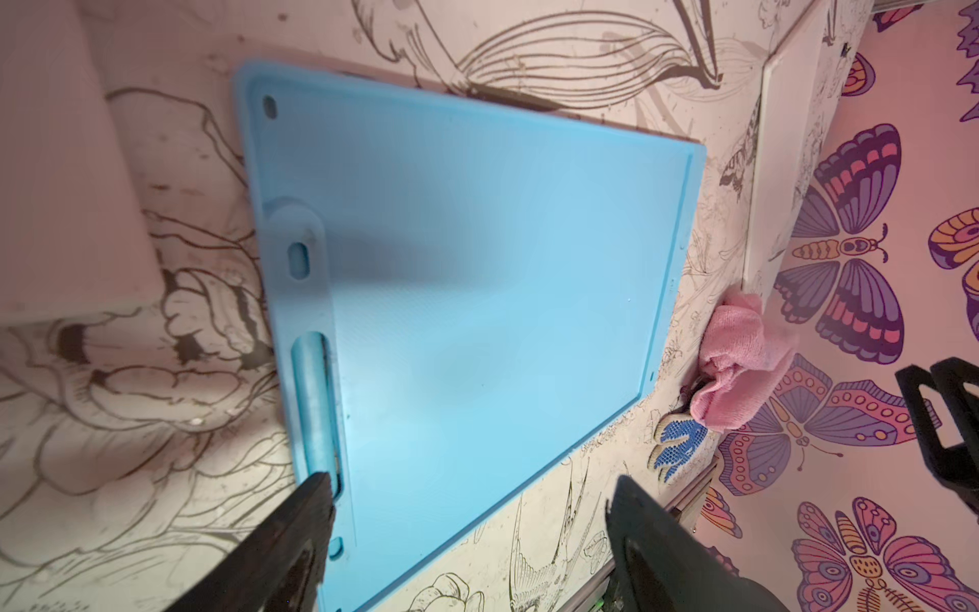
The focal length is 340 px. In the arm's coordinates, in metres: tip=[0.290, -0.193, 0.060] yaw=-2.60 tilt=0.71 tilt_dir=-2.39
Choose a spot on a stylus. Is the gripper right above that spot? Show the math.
Stylus: at (314, 403)
Where the gripper would land: (389, 406)
Offset right in the picture: about -0.025 m
Offset up in the picture: about 0.013 m
Picture right, in the arm's axes = (cos(yaw), sin(yaw)) = (cos(-2.60), sin(-2.60)) = (-0.857, -0.516)
Picture up, in the arm's axes = (-sin(yaw), cos(yaw)) = (0.516, -0.857)
Move = offset right * picture right + offset up * picture up = -0.025 * (-0.857, -0.516) + 0.013 * (0.516, -0.857) = (0.028, 0.002) m
Target = tip + move = (0.290, -0.193) + (0.028, 0.002) = (0.318, -0.191) m
Distance to move = sqrt(0.028^2 + 0.002^2) = 0.028 m
Lined up (within 0.02 m)? 0.028 >= 0.02, so no
